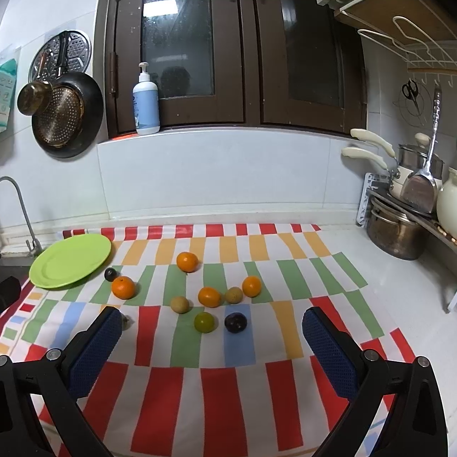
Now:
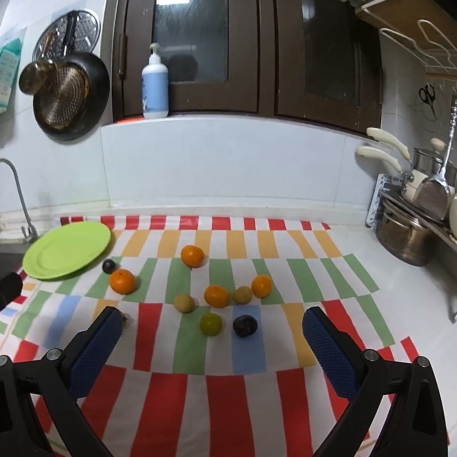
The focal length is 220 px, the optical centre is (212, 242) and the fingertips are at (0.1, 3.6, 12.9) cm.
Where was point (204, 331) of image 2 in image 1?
[198, 329]
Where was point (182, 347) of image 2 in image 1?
[178, 344]
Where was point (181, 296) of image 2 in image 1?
[177, 298]
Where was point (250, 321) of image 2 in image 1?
[239, 318]
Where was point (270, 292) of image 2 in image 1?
[260, 291]
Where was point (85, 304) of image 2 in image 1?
[90, 309]
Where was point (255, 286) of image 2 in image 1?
[245, 286]
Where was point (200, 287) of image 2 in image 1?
[194, 290]
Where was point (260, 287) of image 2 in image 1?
[249, 286]
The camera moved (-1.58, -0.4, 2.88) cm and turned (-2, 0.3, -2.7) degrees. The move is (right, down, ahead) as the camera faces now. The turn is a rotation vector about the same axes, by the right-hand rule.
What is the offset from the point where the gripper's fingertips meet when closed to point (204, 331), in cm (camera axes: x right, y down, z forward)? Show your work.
Match in image 1: (198, 329)
Lens distortion: small
Corrected for the turn = (198, 329) rotated by (2, -0.3, 2.7) degrees = (193, 320)
Shift in x = 193 − 204 = -11 px
Pixels from centre = 193 − 212 = -19 px
Depth = (focal length × move right − pixels from centre × move ahead) ÷ shift = (220 × (-1.58) − (-19) × 2.88) ÷ (-11) = (-347.6 − (-54.72)) ÷ (-11) = -292.88 ÷ (-11) = 26.6 cm
Right of the camera ≈ -1.1 cm
Down from the camera ≈ 11.5 cm
Offset = (right, down, depth) − fingertips = (-1.1, 11.5, 26.6) − (0.1, 3.6, 12.9) = (-1.2, 7.9, 13.7) cm
Between the fingers? no
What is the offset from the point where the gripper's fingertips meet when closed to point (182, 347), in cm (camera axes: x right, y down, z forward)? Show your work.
Match in image 1: (178, 344)
Lens distortion: large, but it mostly cancels out here
Corrected for the turn = (178, 344) rotated by (2, -0.3, 2.7) degrees = (173, 333)
Shift in y = 333 − 347 = -14 px
Pixels from centre = 333 − 242 = 91 px
Depth = (focal length × move down − pixels from centre × move ahead) ÷ shift = (220 × (-0.4) − 91 × 2.88) ÷ (-14) = (-88 − 262.08) ÷ (-14) = -350.08 ÷ (-14) = 25.0 cm
Right of the camera ≈ -3.8 cm
Down from the camera ≈ 13.1 cm
Offset = (right, down, depth) − fingertips = (-3.8, 13.1, 25.0) − (0.1, 3.6, 12.9) = (-3.9, 9.5, 12.1) cm
Between the fingers? no
